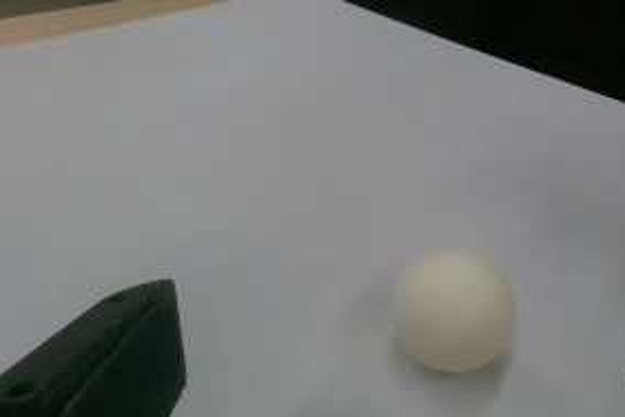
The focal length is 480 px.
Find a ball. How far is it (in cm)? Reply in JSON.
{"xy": [453, 309], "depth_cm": 14.2}
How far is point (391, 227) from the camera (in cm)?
21.9
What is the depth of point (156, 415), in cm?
7.6
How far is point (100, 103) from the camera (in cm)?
26.2
